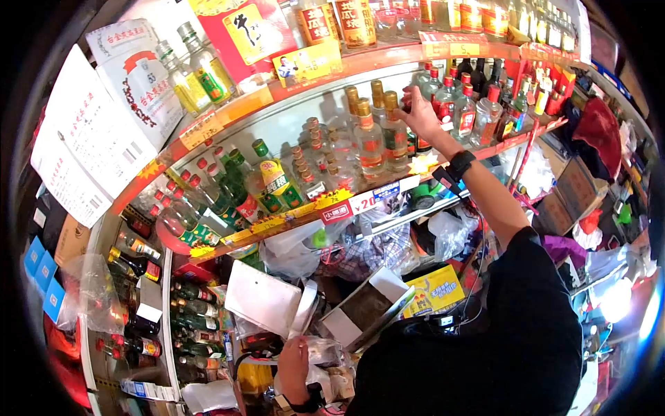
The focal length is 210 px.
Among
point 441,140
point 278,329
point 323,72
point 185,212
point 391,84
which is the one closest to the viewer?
point 323,72

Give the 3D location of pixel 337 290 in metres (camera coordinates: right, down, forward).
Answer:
(-0.026, 0.395, 1.058)

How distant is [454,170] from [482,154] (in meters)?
0.440

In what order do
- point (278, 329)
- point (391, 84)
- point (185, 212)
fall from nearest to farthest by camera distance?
point (185, 212) → point (391, 84) → point (278, 329)

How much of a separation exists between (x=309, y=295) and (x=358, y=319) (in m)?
0.219

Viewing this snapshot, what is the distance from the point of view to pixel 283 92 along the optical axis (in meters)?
0.310

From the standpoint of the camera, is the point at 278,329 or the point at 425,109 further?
the point at 278,329

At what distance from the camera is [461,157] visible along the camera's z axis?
1.128 feet

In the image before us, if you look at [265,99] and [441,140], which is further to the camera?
[441,140]

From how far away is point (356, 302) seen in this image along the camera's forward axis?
83.4 cm

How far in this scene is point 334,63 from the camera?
291 millimetres

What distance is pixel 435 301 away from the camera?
1.225m

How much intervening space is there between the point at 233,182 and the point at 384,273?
718 millimetres

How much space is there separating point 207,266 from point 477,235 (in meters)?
1.601

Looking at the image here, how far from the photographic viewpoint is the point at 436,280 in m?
1.308

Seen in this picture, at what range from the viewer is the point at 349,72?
30.8cm

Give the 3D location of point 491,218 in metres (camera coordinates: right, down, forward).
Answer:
(0.272, 0.007, 0.319)

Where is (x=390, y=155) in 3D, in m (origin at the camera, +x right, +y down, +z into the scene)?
(0.138, -0.168, 0.578)

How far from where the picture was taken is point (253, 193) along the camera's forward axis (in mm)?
535

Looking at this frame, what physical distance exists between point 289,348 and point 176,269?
2.994 ft

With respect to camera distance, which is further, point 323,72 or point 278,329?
point 278,329

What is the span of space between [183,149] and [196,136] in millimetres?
49

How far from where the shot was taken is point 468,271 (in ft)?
4.155
